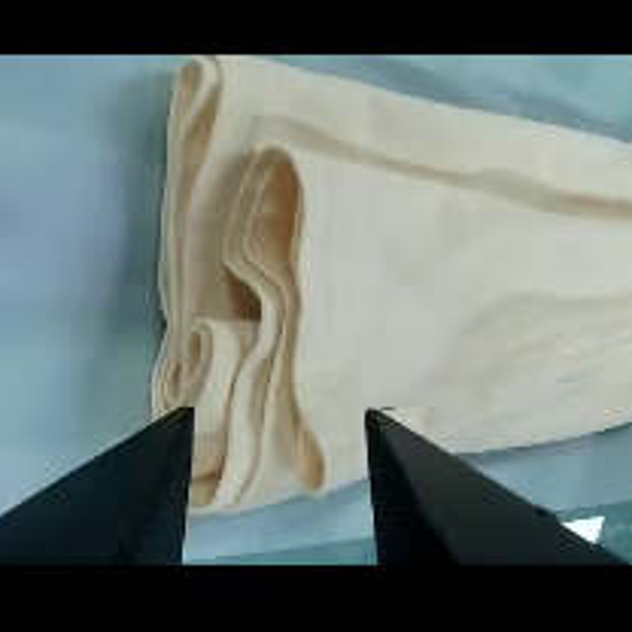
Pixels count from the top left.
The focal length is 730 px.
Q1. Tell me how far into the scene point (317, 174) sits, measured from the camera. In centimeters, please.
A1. roughly 19.3 cm

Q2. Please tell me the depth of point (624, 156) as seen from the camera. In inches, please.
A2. roughly 12.5 in

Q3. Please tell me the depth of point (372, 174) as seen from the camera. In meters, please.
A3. roughly 0.213 m

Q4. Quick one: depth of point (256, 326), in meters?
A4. roughly 0.191 m

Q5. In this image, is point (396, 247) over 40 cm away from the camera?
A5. nope

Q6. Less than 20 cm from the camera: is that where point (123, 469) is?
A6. yep

